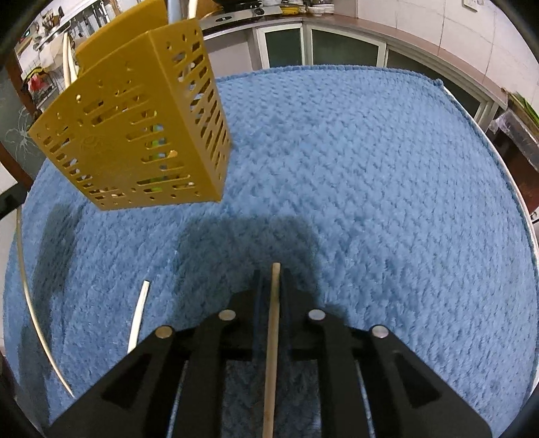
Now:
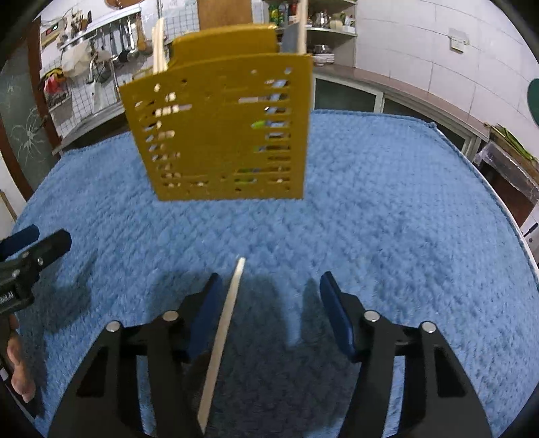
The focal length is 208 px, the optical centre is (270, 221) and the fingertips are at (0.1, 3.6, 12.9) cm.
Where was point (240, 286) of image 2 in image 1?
[145, 309]
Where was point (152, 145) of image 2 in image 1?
[71, 170]
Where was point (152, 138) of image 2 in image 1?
[67, 166]
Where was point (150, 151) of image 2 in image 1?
[72, 175]
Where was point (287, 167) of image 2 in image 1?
[184, 173]
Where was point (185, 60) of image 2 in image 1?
[85, 67]
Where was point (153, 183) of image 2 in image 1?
[89, 197]
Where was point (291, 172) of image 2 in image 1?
[191, 177]
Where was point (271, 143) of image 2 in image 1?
[155, 151]
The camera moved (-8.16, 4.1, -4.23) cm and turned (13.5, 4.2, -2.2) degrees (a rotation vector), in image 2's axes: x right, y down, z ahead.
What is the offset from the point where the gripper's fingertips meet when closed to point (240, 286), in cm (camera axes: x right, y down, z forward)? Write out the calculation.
Match in image 1: (145, 309)
Lens distortion: too large to triangulate
Estimated depth ≈ 13.9 cm
Right of the camera ≈ -2.0 cm
Down from the camera ≈ 4.6 cm
From the fingertips = (right, down, depth) - fingertips = (-2.0, 4.6, 13.9) - (0.1, 3.6, 12.9) = (-2.1, 1.0, 1.0) cm
Between the fingers? maybe
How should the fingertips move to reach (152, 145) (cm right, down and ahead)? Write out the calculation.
Match in image 1: (71, 170)
Lens distortion: too large to triangulate
Estimated depth ≈ 15.2 cm
Right of the camera ≈ -10.3 cm
Down from the camera ≈ -6.6 cm
From the fingertips = (right, down, depth) - fingertips = (-10.3, -6.6, 15.2) - (0.1, 3.6, 12.9) = (-10.4, -10.2, 2.3) cm
Between the fingers? no
